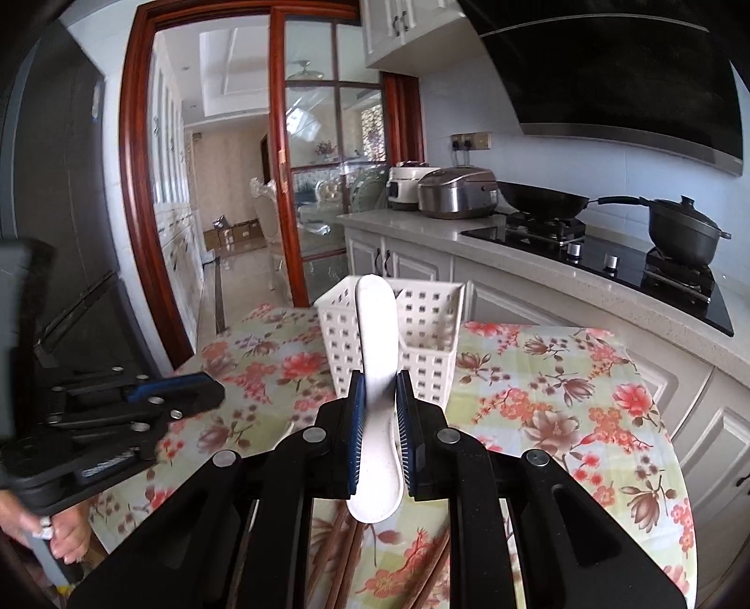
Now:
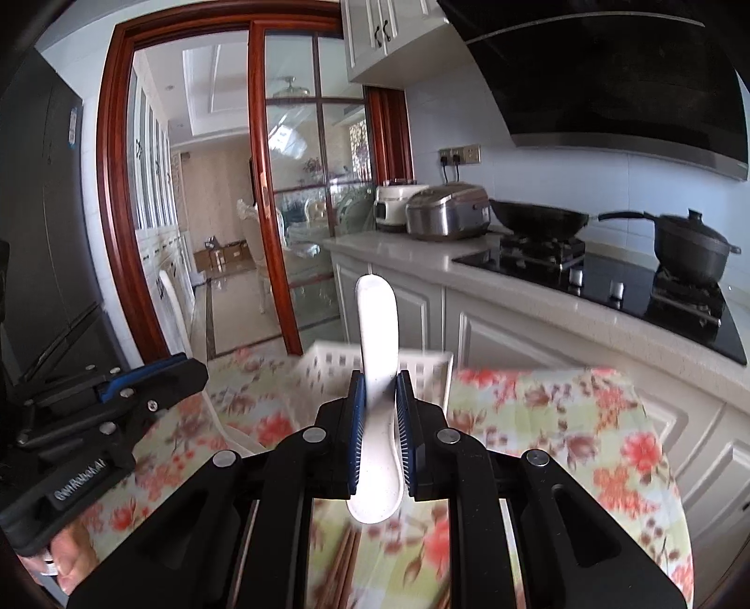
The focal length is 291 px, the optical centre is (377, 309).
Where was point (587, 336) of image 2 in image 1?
[582, 299]
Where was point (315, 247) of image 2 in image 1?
[325, 227]
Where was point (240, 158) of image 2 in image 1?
[252, 139]
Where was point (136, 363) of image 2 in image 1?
[151, 335]
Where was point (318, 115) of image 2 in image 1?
[336, 98]
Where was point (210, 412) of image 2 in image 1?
[233, 357]
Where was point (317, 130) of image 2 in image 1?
[334, 112]
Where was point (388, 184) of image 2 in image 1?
[401, 165]
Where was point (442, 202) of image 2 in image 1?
[452, 182]
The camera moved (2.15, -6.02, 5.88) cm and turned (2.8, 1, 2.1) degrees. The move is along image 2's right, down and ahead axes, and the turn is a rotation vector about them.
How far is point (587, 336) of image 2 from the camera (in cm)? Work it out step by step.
Same point in image 1: (582, 299)
Lens distortion: too large to triangulate
Depth by eye ≈ 42.2 cm
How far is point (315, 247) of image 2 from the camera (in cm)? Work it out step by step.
Same point in image 1: (325, 227)
Lens distortion: small
With the camera's turn undone = (325, 227) rotated by (-2.8, -1, -2.1) degrees = (318, 244)
Parallax in x = 318 − 315 = 3 px, too small to triangulate
Depth by eye ≈ 152.9 cm
